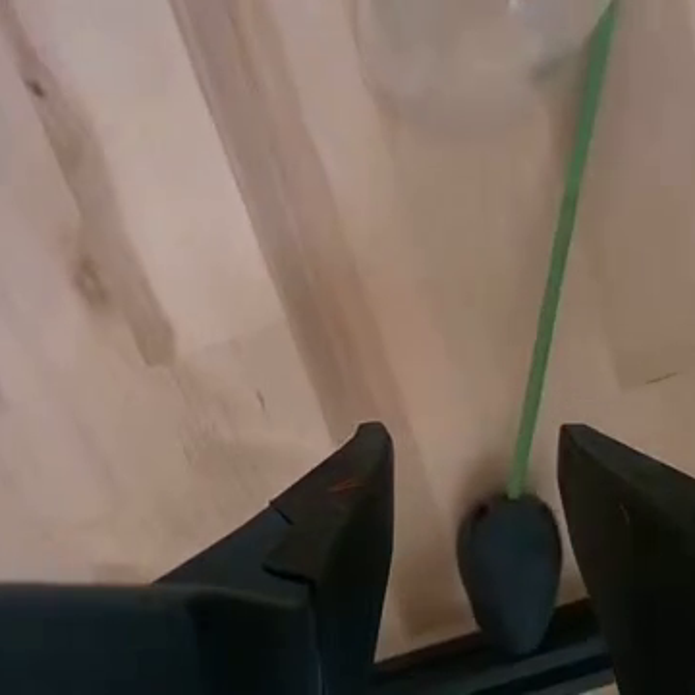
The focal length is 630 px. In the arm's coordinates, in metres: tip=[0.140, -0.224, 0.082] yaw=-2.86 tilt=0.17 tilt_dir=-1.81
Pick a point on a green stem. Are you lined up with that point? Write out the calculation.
Green stem: at (599, 47)
Spot straight below the gripper: (428, 357)
Offset right in the picture ≈ 0.049 m
Offset up in the picture ≈ 0.090 m
Picture right, in the arm's axes = (cos(yaw), sin(yaw)) = (cos(-2.86), sin(-2.86)) = (-0.961, -0.278)
Picture up, in the arm's axes = (-sin(yaw), cos(yaw)) = (0.278, -0.961)
Move = offset right · picture right + offset up · picture up = 0.049 · (-0.961, -0.278) + 0.090 · (0.278, -0.961) = (-0.022, -0.100) m
Goal = tip + move = (0.140, -0.224) + (-0.022, -0.100) = (0.118, -0.324) m
Distance to move = √((-0.022)² + (-0.100)²) = 0.102 m
Lined up (within 0.02 m)? 0.102 ≥ 0.02, so no
